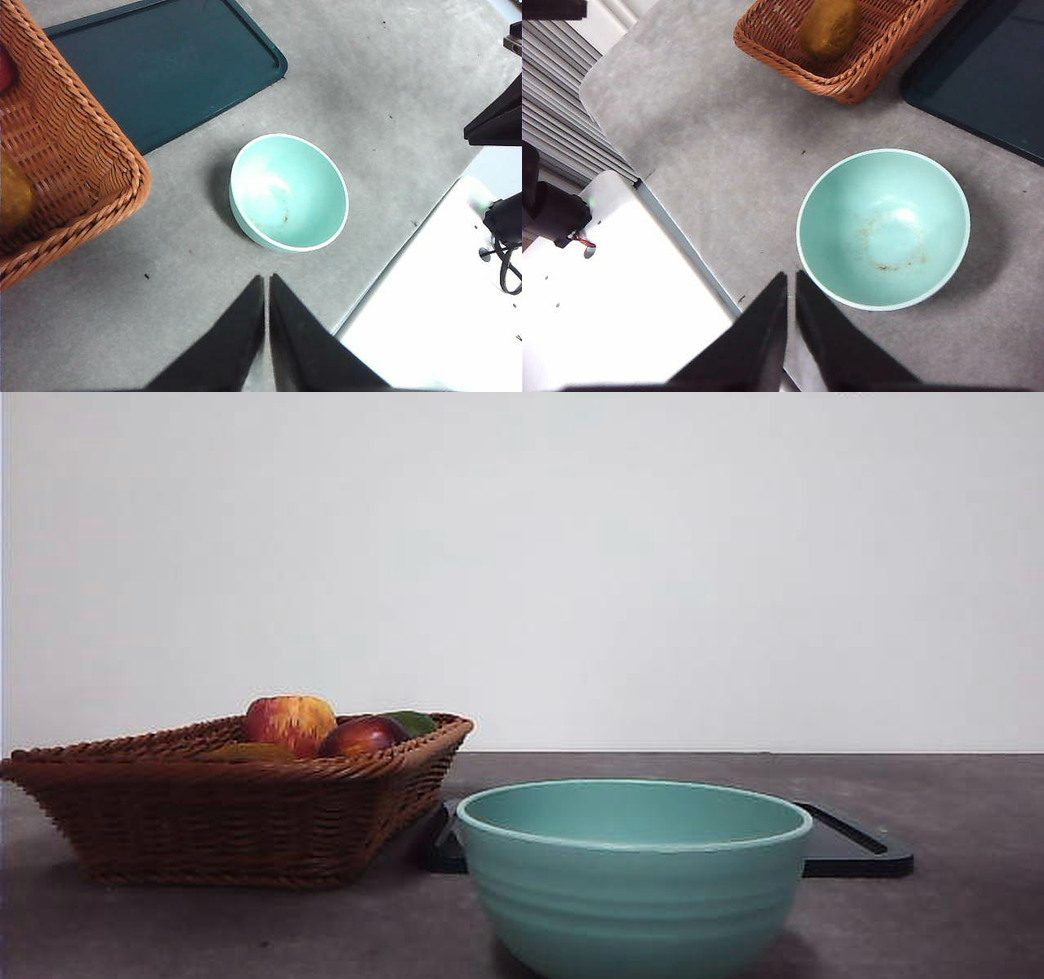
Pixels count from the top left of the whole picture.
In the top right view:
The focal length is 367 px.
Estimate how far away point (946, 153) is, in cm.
31.6
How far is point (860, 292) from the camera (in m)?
0.28
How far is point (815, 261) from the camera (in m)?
0.28
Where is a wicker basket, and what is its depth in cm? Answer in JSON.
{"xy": [865, 61], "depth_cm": 31.7}
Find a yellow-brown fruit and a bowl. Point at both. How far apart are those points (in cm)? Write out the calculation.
Yellow-brown fruit: pixel (829, 27), depth ~ 36.8 cm
Bowl: pixel (882, 229), depth ~ 30.9 cm
Gap across the image ~ 20.0 cm
Depth gap = 36.8 - 30.9 = 5.9 cm
Distance = sqrt(gap across the image**2 + depth gap**2) = sqrt(20.0**2 + 5.9**2) = 20.9 cm
